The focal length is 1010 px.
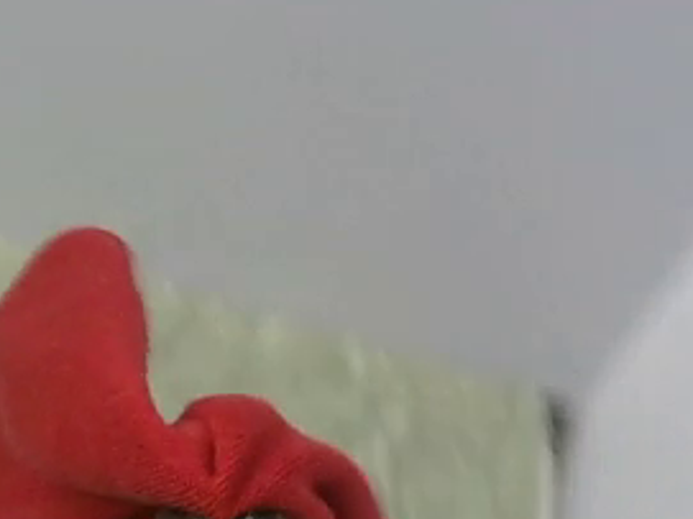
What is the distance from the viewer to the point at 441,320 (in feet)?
2.73

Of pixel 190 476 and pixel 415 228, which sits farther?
pixel 415 228

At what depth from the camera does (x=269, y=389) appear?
0.80 metres

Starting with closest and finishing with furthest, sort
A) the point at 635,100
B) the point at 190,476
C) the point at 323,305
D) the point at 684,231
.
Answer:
the point at 190,476
the point at 635,100
the point at 684,231
the point at 323,305

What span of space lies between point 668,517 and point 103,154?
18.77 inches

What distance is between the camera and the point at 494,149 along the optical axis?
0.71 m

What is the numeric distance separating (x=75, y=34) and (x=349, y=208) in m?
0.23

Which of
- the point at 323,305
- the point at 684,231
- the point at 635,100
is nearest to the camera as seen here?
the point at 635,100

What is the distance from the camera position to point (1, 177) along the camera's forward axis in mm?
794

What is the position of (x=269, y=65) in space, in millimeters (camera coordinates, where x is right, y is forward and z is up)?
(-53, 693, 129)

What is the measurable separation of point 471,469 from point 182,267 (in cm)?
28.7

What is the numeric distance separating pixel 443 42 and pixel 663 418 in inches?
11.69

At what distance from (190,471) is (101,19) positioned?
61.6 cm

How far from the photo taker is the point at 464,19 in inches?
25.74

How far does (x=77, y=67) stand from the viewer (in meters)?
0.72

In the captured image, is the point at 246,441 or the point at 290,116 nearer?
the point at 246,441

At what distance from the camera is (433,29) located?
660mm

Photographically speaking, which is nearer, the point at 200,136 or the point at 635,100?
the point at 635,100

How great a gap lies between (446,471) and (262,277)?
0.707 ft

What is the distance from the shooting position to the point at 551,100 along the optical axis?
0.68 metres

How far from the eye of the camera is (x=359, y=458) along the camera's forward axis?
2.554ft

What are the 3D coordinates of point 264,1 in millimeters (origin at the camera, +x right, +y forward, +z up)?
(-54, 663, 164)

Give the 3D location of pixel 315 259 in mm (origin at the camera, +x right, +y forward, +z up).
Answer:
(-26, 808, -1)
